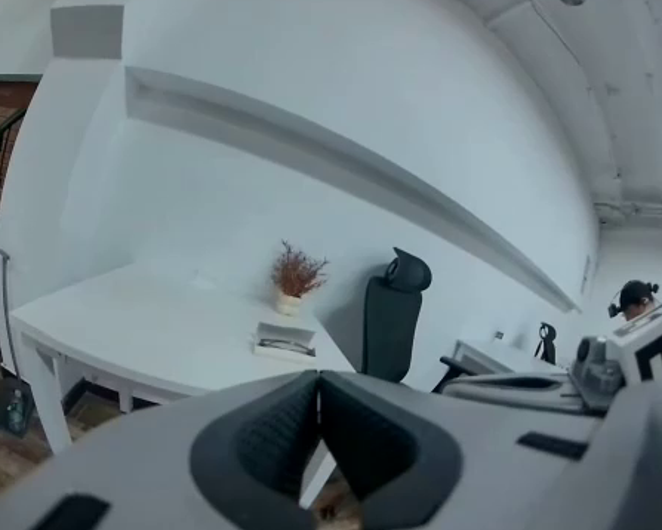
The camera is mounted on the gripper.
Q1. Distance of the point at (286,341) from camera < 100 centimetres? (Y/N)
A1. Y

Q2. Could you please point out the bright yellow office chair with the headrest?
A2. The chair with the headrest is black, not yellow.

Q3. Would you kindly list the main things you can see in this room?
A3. White desks, a chair, a potted plant, an open box, a person

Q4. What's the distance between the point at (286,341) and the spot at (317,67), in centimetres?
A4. ~98.1 centimetres

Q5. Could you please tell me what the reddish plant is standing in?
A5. A small, light-coloured pot

